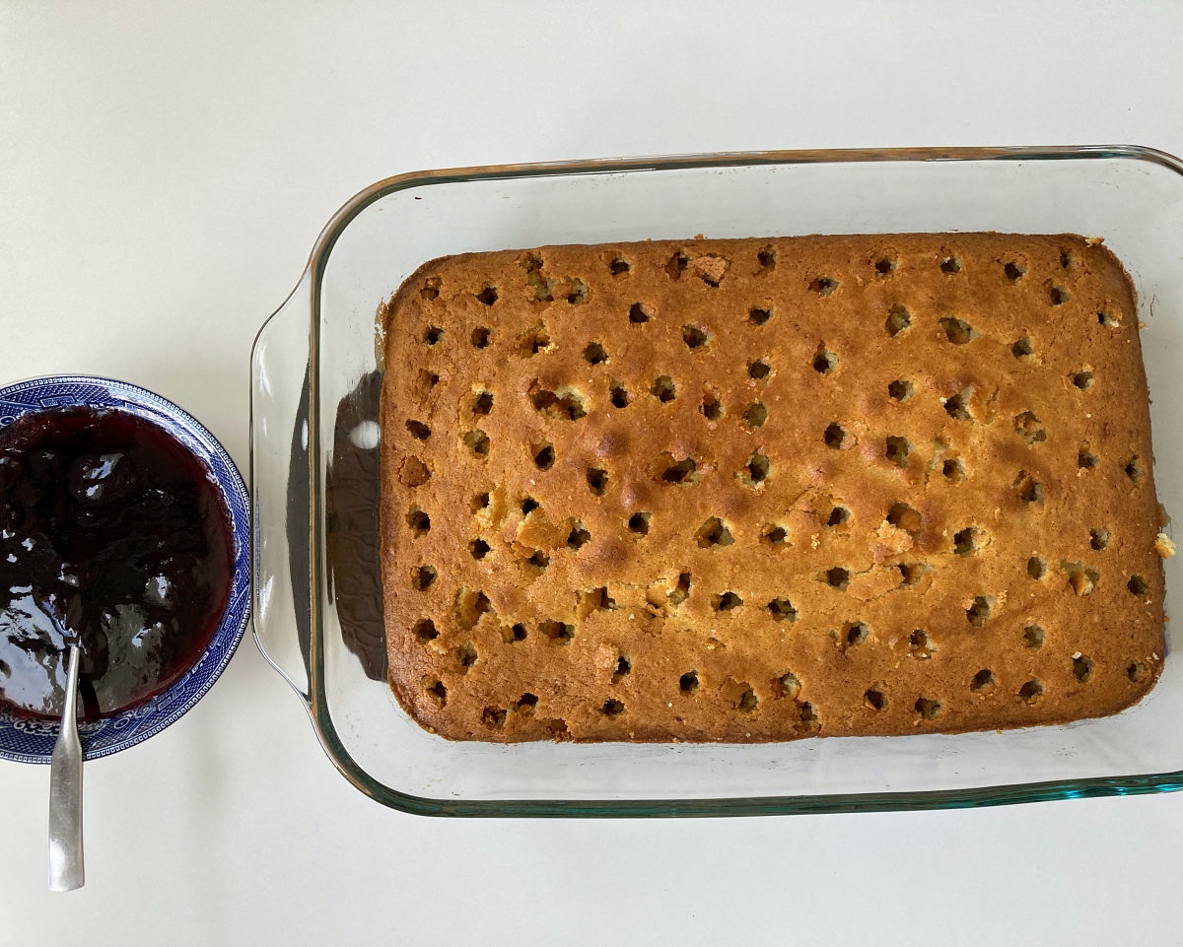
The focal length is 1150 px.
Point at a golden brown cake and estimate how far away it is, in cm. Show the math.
Location: (771, 489)
Opposite edges: (386, 501), (1149, 483)
Size in pixels = √((1149 - 386)² + (501 - 483)²) = 763 px
True size ≈ 26.7 cm
Distance = focal length × true size / size in pixels = 1150 × 26.7 / 763 = 40.2 cm
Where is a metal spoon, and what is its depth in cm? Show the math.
Location: (66, 793)
Opposite edges: (64, 891), (71, 644)
Size in pixels = √((71 - 64)² + (891 - 644)²) = 247 px
True size ≈ 9.0 cm
Distance = focal length × true size / size in pixels = 1150 × 9.0 / 247 = 41.9 cm
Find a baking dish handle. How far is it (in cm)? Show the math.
Location: (283, 489)
Opposite edges: (304, 276), (308, 702)
Size in pixels = √((308 - 304)² + (702 - 276)²) = 426 px
True size ≈ 16.1 cm
Distance = focal length × true size / size in pixels = 1150 × 16.1 / 426 = 43.5 cm
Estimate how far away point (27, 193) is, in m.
0.468
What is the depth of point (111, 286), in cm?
46.4
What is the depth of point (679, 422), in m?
0.396
